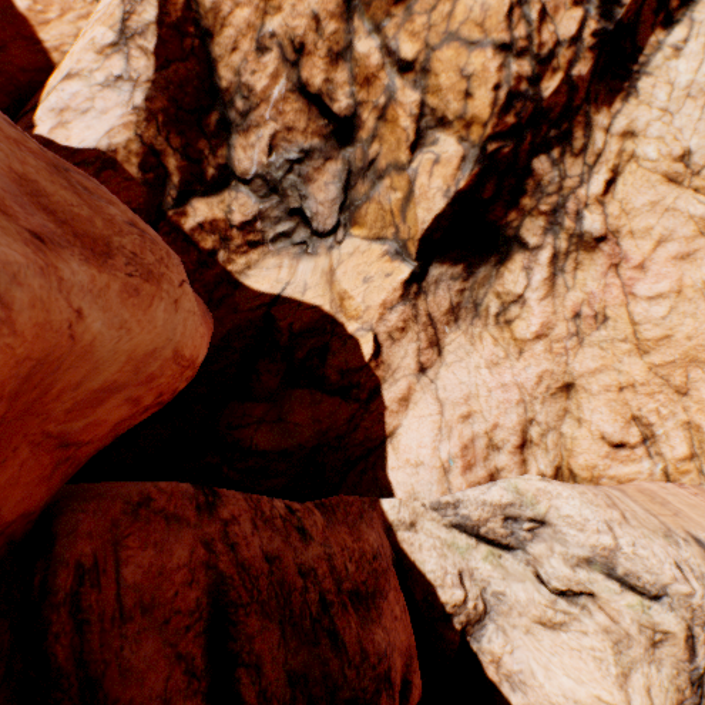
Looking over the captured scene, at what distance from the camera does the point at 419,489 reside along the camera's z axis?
11819 mm

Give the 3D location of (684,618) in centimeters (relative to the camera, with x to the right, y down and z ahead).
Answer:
(655, 528, 922)

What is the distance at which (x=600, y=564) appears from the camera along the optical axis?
9.74 metres

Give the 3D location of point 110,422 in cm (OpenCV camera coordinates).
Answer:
(-361, 104, 662)

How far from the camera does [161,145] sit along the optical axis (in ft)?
46.1

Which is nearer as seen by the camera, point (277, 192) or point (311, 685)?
point (311, 685)

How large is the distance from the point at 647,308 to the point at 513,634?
31.5 feet

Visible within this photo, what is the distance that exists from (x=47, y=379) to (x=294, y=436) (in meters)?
7.76

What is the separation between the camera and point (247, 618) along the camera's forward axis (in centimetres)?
679

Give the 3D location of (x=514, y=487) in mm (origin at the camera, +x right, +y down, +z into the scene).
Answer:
(3718, 3127, 10625)

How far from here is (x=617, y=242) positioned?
13.5 meters

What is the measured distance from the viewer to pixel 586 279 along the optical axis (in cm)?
1375

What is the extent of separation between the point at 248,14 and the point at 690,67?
41.8 feet

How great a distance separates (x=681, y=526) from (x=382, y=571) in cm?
707

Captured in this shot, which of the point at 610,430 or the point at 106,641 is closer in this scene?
the point at 106,641

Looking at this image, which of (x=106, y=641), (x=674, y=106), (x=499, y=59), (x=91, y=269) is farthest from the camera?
(x=674, y=106)

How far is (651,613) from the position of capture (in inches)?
367

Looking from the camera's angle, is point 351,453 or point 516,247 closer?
point 351,453

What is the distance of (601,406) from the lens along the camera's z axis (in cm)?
1342

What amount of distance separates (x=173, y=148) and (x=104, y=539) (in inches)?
476

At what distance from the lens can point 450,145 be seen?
12.6 m

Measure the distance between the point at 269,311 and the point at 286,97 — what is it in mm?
6845

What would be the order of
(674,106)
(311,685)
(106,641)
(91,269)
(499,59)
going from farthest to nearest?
(674,106) → (499,59) → (311,685) → (106,641) → (91,269)
